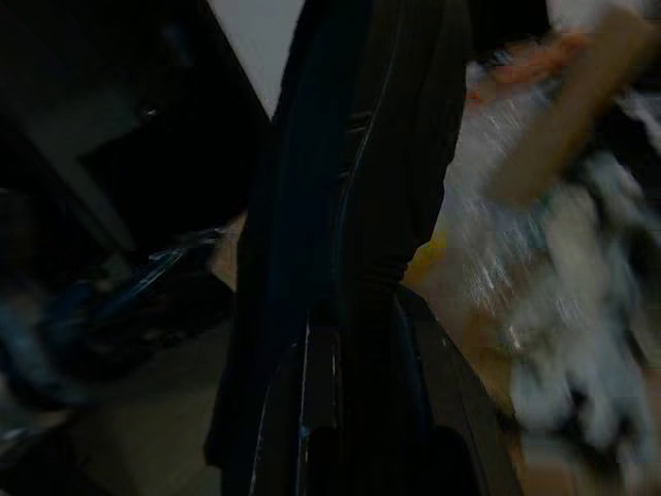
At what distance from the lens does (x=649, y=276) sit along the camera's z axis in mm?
212

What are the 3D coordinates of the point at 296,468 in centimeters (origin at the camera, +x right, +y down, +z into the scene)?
(-0.5, 3.4, 6.2)

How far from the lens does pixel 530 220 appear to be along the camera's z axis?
0.895ft

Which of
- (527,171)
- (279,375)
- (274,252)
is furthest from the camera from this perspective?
(527,171)

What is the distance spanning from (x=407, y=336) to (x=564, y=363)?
16.5 centimetres

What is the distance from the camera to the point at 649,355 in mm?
196

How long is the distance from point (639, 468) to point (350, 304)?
0.528ft

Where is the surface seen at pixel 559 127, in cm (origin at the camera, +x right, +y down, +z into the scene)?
(15.4, -7.7, 27.9)

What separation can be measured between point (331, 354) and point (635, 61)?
0.31 m

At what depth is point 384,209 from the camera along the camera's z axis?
0.319 feet

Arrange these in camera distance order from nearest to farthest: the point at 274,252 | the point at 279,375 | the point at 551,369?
the point at 279,375
the point at 274,252
the point at 551,369

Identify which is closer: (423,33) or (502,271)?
(423,33)

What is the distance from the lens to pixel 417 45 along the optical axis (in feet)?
0.32

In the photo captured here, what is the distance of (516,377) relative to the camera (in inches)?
8.49

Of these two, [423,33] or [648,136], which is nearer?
[423,33]

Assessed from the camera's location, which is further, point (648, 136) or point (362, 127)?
point (648, 136)

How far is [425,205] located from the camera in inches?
4.06

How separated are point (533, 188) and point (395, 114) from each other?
0.714ft

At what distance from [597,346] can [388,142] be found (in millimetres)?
175

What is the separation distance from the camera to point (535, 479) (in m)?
0.18

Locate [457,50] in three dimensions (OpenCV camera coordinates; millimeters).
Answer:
(32, -48, 104)

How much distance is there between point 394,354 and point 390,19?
0.08 meters

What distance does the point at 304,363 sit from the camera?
0.08m
